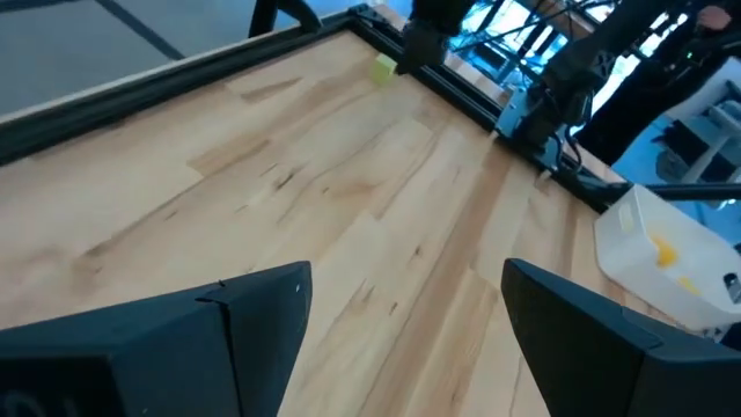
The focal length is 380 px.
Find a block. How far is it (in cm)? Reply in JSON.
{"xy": [384, 64], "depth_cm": 56.1}
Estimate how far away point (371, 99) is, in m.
0.542
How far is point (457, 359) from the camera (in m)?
0.345
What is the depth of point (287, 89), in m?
0.475
